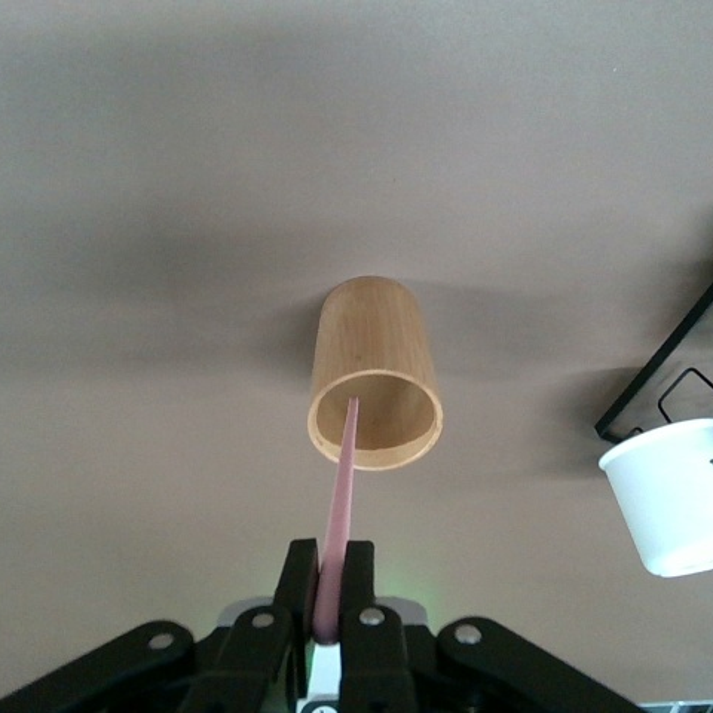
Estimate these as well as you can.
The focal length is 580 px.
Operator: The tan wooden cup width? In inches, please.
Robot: Measured across, the tan wooden cup comes to 3.0 in.
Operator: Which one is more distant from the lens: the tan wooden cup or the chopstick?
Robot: In terms of distance to the camera, between the tan wooden cup and the chopstick the larger belongs to the tan wooden cup.
